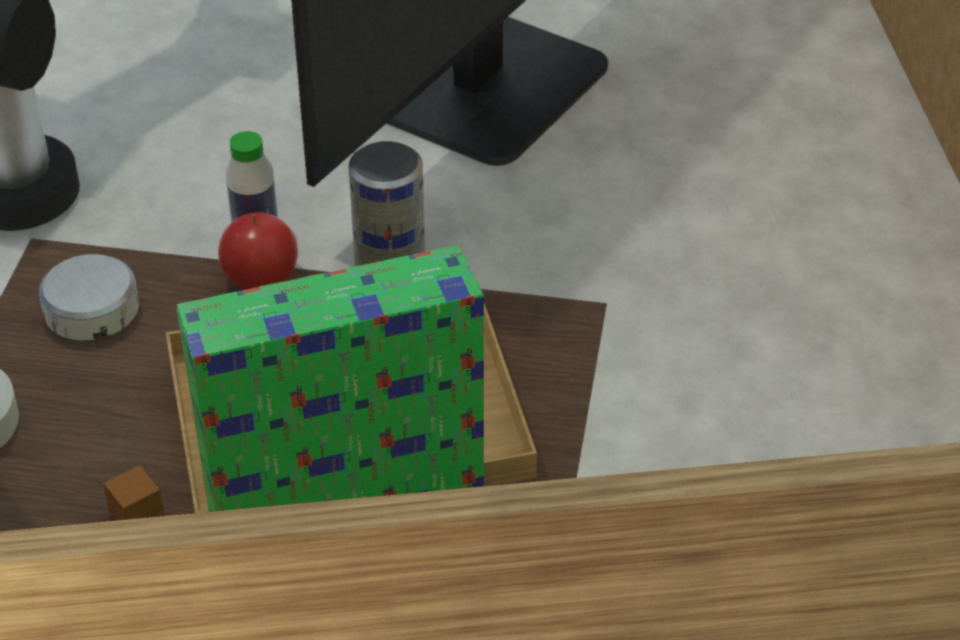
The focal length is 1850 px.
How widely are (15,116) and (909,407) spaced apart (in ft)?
2.765

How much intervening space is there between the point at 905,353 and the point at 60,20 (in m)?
0.979

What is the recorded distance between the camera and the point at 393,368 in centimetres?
127.4

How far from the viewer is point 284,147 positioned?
6.049ft

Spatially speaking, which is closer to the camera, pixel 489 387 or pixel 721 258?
pixel 489 387

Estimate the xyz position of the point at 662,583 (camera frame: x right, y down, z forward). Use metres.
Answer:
(0.094, 0.136, 0.954)

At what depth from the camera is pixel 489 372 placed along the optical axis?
5.277 feet

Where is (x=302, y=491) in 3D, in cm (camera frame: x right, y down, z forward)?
(-12.8, 12.3, 132.9)

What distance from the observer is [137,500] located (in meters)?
1.463

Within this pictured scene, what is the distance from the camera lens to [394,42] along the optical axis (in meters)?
1.696

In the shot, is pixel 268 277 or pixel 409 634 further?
pixel 268 277

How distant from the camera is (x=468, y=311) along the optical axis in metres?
1.260

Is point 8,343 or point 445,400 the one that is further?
point 8,343

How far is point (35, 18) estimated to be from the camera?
64.86 inches

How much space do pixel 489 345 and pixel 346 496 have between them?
31.5cm

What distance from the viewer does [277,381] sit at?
124.8 centimetres

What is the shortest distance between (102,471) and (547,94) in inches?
25.00
